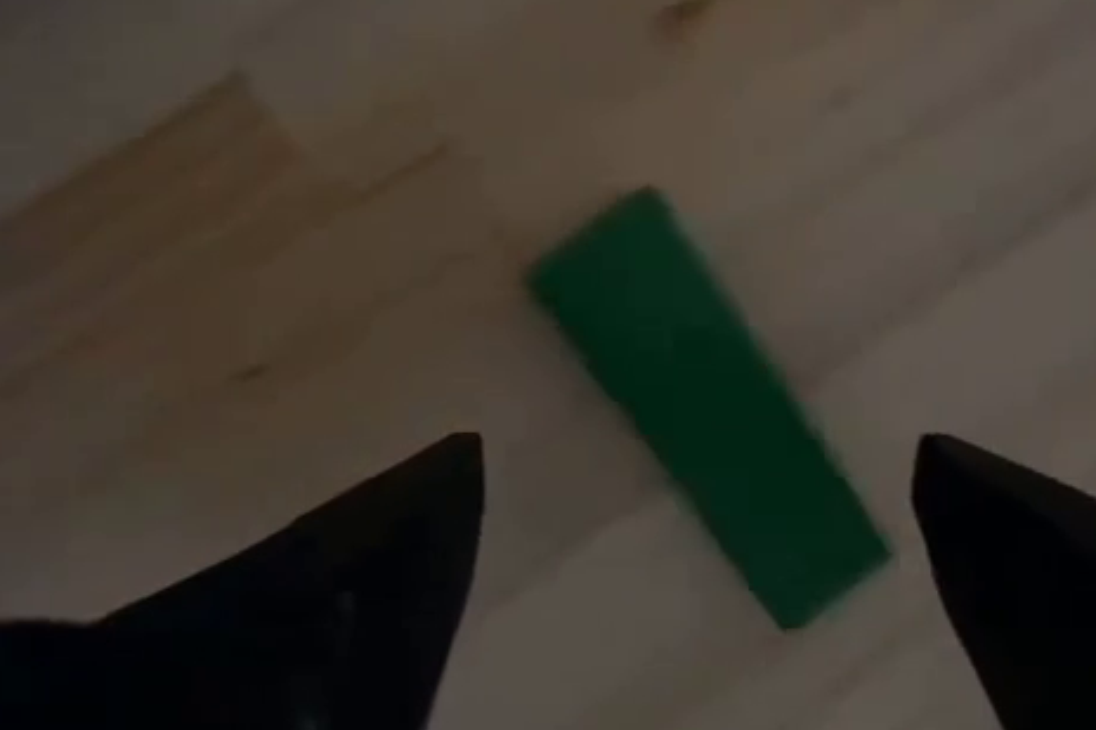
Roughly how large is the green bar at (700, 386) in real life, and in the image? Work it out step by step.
Real size ≈ 8.0 cm
Endpoints: (583, 227), (850, 588)
Size in pixels = √((850 − 583)² + (588 − 227)²) = 449 px
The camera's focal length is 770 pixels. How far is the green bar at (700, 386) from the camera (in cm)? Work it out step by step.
Depth = focal length × real size ÷ size in pixels = 770 × 8.0 ÷ 449 = 13.7 cm
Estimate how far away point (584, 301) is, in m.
0.124
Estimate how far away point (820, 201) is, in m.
0.131
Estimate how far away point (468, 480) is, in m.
0.096
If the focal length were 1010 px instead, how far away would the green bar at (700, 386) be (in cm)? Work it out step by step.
Depth = focal length × real size ÷ size in pixels = 1010 × 8.0 ÷ 449 = 18.0 cm
